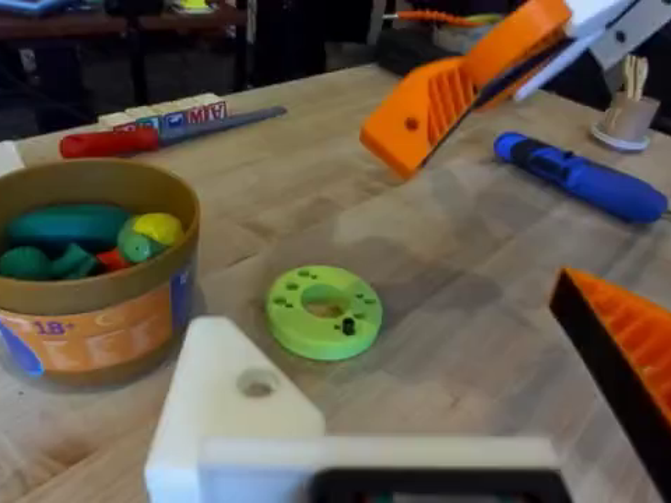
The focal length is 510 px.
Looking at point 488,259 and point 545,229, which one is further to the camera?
point 545,229

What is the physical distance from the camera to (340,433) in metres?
0.32

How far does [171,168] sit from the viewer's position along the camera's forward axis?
55.0cm

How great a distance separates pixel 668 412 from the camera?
109 millimetres

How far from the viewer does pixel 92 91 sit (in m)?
2.81

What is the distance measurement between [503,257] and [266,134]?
330mm

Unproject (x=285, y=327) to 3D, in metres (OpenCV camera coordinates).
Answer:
(-0.035, 0.054, 0.362)

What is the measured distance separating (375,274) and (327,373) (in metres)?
0.12

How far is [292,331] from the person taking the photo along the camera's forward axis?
14.17 inches

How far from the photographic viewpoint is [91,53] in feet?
10.33

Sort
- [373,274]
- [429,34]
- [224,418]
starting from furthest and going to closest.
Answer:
[429,34]
[373,274]
[224,418]

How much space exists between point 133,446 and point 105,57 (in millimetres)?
3518

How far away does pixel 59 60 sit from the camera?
135.3 centimetres

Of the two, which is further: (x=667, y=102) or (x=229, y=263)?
(x=667, y=102)

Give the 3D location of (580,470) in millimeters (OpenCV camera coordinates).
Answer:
(153, 137, 321)

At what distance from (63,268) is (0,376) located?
90 millimetres

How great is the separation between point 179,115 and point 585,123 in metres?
0.62

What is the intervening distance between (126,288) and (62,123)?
4.646ft

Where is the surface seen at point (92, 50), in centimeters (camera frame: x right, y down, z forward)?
(-151.7, -125.3, 315.6)

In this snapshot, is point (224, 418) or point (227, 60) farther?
point (227, 60)

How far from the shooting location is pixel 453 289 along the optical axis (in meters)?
0.45

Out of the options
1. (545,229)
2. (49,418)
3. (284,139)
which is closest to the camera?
(49,418)

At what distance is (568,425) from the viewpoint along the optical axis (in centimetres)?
34.8
